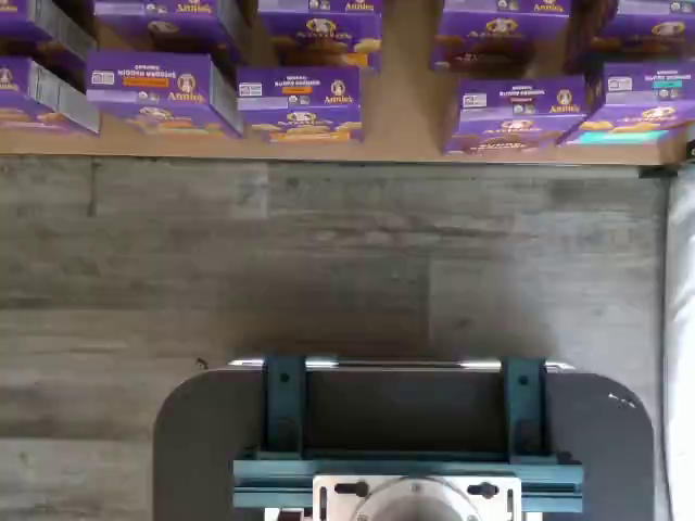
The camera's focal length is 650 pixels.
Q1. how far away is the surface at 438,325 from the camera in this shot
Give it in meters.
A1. Looks like 1.007 m.

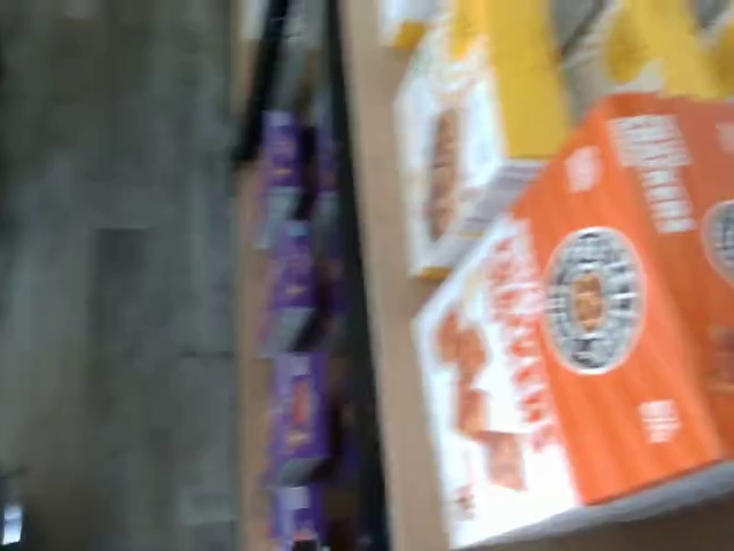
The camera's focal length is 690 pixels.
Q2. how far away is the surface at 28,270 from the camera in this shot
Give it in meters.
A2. Looks like 1.151 m.

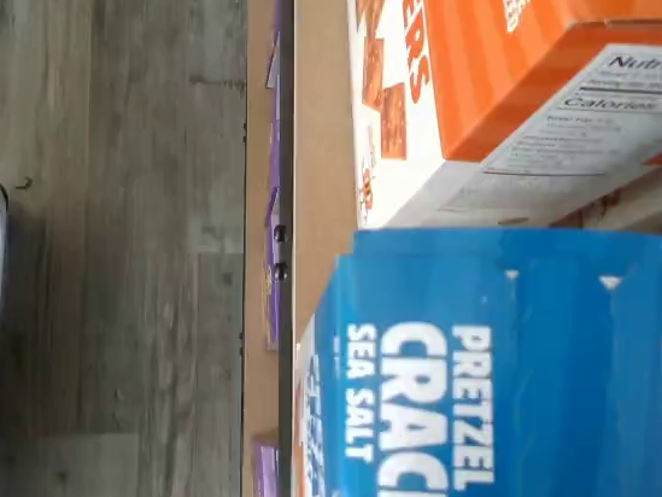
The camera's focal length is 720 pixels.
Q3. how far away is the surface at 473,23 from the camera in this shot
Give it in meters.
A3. Looks like 0.186 m.

